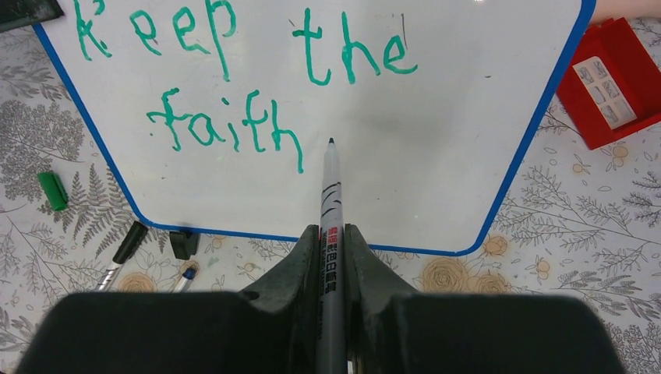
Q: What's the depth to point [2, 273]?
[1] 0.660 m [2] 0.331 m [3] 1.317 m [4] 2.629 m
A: 2
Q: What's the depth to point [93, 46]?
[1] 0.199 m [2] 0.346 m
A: 1
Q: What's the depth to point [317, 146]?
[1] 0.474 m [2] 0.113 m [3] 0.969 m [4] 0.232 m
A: 4
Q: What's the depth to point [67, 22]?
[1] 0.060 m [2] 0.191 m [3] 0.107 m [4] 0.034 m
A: 2
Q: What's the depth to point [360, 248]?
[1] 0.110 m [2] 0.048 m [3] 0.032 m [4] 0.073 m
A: 1
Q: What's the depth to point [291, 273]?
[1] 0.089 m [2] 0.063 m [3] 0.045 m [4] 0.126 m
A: 1
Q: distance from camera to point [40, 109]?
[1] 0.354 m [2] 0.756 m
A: 1
